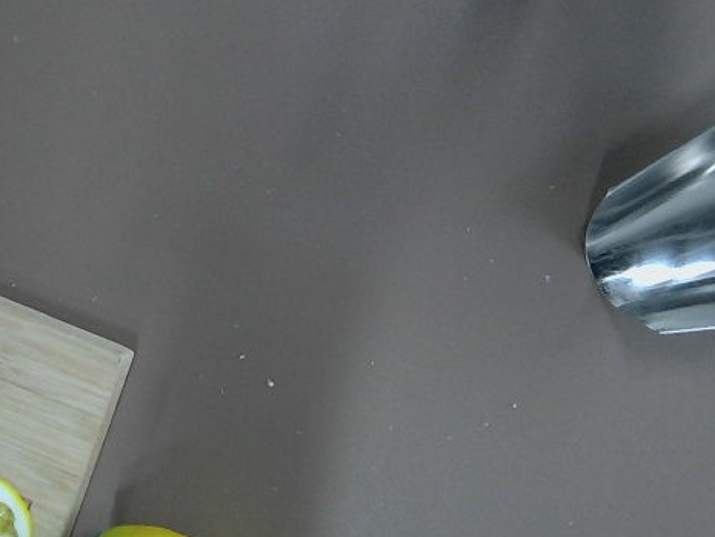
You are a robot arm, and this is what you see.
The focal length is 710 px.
What is the distance between the surface at (537,180) and the surface at (414,503), measured point to point (mm)? Format: JSON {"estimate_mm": 167}
Is the surface at (256,450) more than 220 mm from where the picture was taken? Format: JSON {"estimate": true}
the depth at the surface at (500,62) (mm)? Format: JSON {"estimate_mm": 343}
Camera distance of the surface at (537,180) (mm)? Format: JSON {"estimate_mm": 344}
What is the depth value of the surface at (537,185) (mm)? Format: JSON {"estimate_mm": 344}
